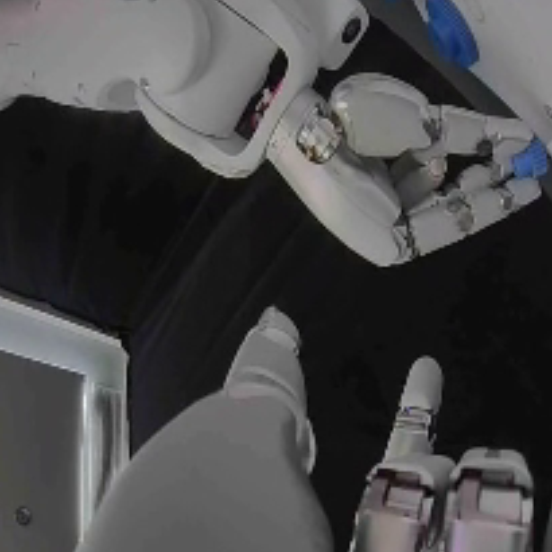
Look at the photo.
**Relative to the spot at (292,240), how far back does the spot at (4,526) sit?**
About 24.1 centimeters.

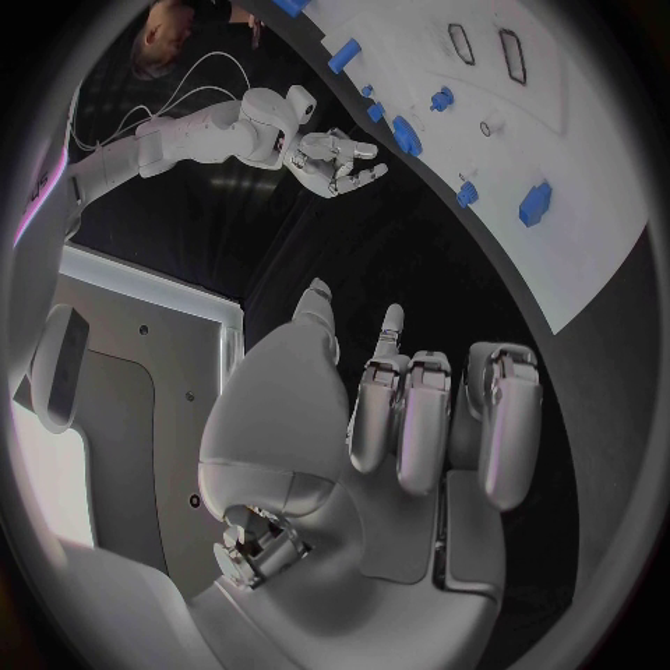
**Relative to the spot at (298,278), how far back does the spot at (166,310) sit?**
About 33.4 centimeters.

